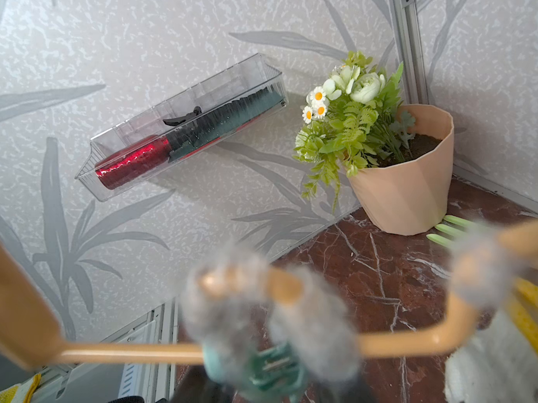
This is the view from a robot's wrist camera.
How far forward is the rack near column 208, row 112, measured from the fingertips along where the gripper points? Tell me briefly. 337 millimeters ahead.
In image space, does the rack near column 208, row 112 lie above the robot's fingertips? Yes.
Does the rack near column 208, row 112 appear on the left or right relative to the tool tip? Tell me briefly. Hmm, left.
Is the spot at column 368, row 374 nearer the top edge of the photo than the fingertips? No.
